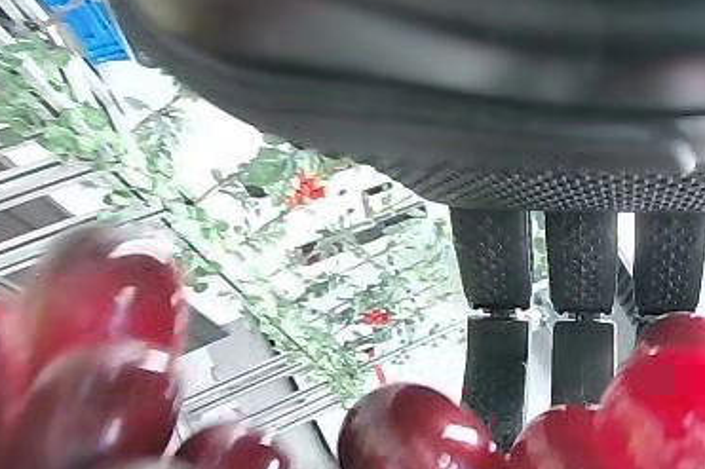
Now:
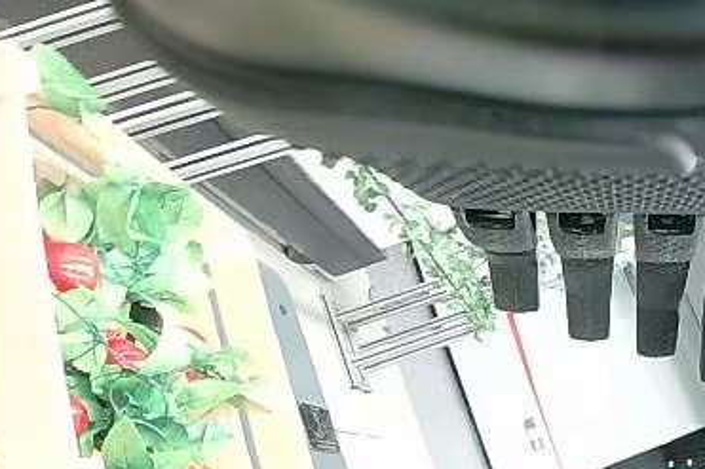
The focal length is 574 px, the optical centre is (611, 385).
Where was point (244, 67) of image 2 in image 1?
on the gripper
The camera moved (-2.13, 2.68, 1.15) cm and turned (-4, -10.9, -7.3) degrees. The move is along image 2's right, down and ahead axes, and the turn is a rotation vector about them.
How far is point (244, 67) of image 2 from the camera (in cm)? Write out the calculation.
In image 1: it moves with the camera, so can't triangulate
Estimated depth ≈ 5.0 cm
